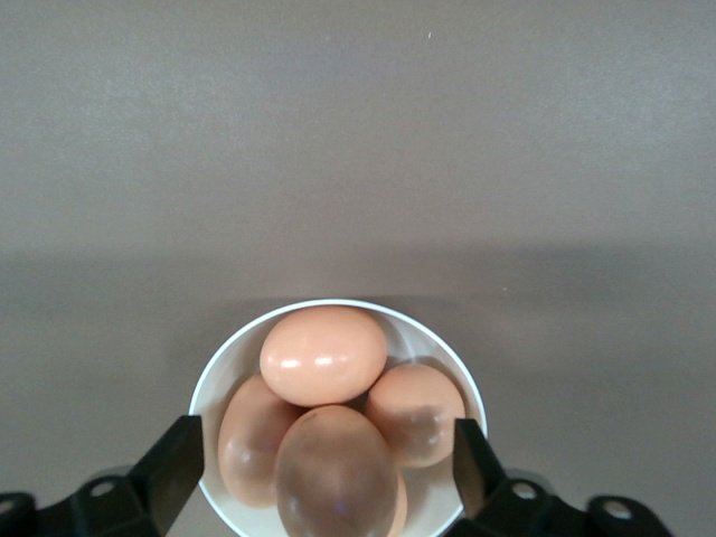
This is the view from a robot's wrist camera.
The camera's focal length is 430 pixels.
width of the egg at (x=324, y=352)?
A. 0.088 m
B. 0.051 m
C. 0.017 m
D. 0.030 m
B.

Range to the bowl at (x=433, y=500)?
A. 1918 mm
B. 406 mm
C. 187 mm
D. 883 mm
C.

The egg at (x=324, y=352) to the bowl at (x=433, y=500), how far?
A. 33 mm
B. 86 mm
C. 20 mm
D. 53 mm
B.

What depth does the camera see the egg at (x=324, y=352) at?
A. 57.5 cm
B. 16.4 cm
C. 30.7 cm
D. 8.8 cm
B.

